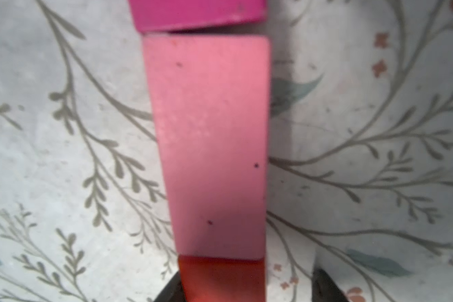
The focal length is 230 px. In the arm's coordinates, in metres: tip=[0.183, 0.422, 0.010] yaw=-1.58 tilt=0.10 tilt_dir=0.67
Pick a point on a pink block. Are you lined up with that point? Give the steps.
Pink block: at (214, 191)
Going straight down, the gripper lands at: (254, 282)
Offset right in the picture ~ -0.010 m
Offset up in the picture ~ 0.050 m
Picture right, in the arm's axes = (cos(yaw), sin(yaw)) = (cos(-1.58), sin(-1.58)) = (-0.009, -1.000)
Picture up, in the arm's axes = (-sin(yaw), cos(yaw)) = (1.000, -0.009)
Move = offset right * picture right + offset up * picture up = -0.010 * (-0.009, -1.000) + 0.050 * (1.000, -0.009) = (0.050, 0.010) m
Target = tip + move = (0.183, 0.422) + (0.050, 0.010) = (0.233, 0.432) m
Length of the move = sqrt(0.050**2 + 0.010**2) = 0.051 m
Lined up (within 0.02 m)? 0.051 >= 0.02, so no
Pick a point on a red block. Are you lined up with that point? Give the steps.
Red block: at (223, 284)
Going straight down, the gripper lands at: (254, 282)
Offset right in the picture ~ -0.010 m
Offset up in the picture ~ 0.014 m
Picture right, in the arm's axes = (cos(yaw), sin(yaw)) = (cos(-1.58), sin(-1.58)) = (-0.009, -1.000)
Picture up, in the arm's axes = (-sin(yaw), cos(yaw)) = (1.000, -0.009)
Move = offset right * picture right + offset up * picture up = -0.010 * (-0.009, -1.000) + 0.014 * (1.000, -0.009) = (0.014, 0.010) m
Target = tip + move = (0.183, 0.422) + (0.014, 0.010) = (0.197, 0.432) m
Length of the move = sqrt(0.014**2 + 0.010**2) = 0.017 m
Lined up (within 0.02 m)? 0.017 < 0.02, so yes
